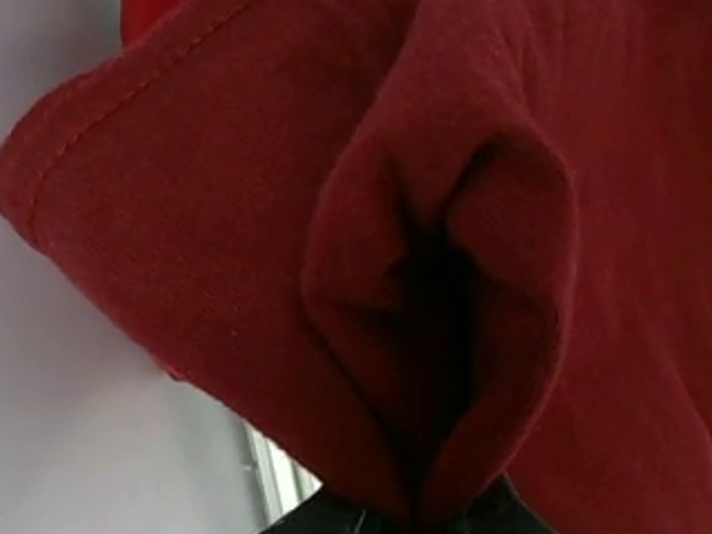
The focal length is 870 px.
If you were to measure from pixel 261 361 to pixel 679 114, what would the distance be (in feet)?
0.481

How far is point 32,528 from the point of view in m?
0.311

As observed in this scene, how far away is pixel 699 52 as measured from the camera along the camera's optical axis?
211 millimetres

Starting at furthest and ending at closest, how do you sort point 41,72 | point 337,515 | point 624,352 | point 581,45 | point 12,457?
point 41,72
point 12,457
point 624,352
point 581,45
point 337,515

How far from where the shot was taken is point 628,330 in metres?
0.201

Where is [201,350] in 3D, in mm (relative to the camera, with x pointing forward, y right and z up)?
(108, -18, -10)

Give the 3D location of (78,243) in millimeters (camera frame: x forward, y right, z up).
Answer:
(109, -33, 3)

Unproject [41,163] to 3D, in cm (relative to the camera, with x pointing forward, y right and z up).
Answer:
(10.9, -3.7, 1.2)

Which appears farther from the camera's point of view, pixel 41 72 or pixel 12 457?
pixel 41 72

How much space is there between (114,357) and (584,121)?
248 millimetres

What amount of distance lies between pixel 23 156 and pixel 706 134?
0.169 metres

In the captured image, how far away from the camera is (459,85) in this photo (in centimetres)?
11.0

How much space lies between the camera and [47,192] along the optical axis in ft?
0.357

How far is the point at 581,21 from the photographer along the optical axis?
17.0cm

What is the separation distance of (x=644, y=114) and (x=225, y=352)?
0.135 metres

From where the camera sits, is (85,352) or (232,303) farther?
(85,352)

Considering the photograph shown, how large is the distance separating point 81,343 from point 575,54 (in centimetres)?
24.3

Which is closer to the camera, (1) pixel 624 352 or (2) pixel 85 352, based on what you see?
(1) pixel 624 352

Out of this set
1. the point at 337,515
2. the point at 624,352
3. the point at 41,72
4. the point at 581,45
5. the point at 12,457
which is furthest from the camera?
the point at 41,72

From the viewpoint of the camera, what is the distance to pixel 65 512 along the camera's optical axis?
0.329 m

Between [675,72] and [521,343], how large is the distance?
0.128 m

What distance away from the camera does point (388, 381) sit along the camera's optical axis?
0.361 ft

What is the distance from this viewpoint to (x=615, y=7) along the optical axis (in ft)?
0.603
